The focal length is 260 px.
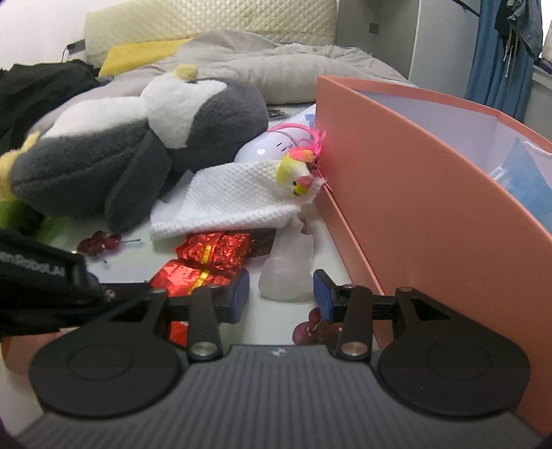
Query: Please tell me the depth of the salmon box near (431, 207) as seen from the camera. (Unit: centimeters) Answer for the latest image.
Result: 9.5 cm.
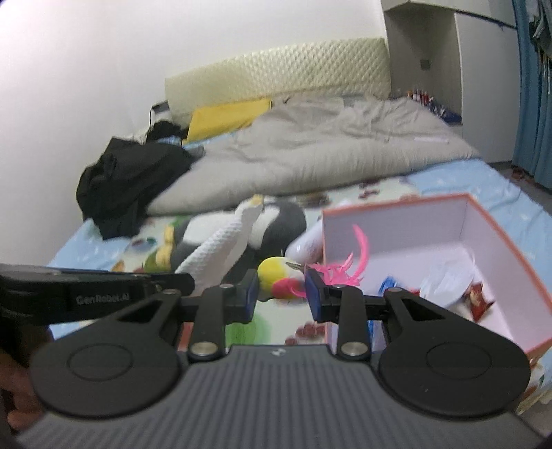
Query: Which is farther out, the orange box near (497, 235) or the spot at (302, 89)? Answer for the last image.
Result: The spot at (302, 89).
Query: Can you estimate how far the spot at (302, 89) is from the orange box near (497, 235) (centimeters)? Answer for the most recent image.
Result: 179.5 cm.
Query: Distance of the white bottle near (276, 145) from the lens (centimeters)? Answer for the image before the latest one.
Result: 24.1 cm.
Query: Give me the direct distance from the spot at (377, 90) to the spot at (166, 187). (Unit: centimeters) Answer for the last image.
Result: 171.3 cm.
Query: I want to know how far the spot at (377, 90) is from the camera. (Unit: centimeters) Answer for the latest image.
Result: 173.7 cm.
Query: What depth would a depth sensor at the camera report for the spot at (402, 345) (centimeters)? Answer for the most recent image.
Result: 5.4 cm.
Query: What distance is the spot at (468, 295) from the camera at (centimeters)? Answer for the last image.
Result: 31.6 cm.
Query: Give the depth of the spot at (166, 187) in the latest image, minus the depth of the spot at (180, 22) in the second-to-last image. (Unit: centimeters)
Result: -38.1 cm.
